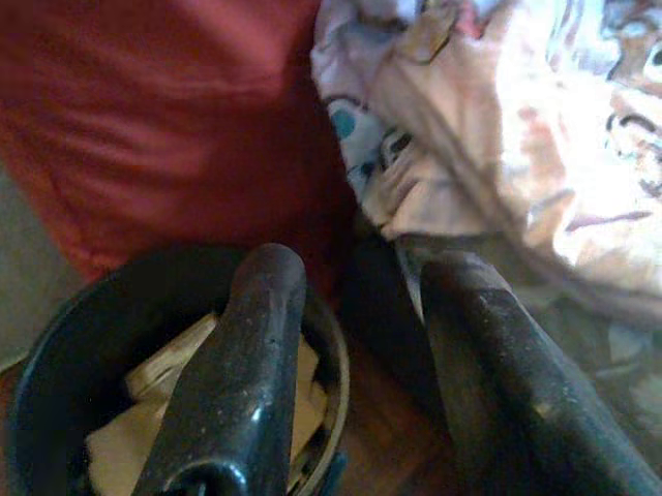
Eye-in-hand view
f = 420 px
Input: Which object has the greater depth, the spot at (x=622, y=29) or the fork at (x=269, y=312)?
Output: The camera can't see the fork from here.
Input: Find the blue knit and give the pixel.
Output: This image doesn't seem to have a blue knit in it.
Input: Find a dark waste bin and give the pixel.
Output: (x=52, y=351)
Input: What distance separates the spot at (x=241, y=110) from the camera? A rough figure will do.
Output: Approximately 0.39 m.
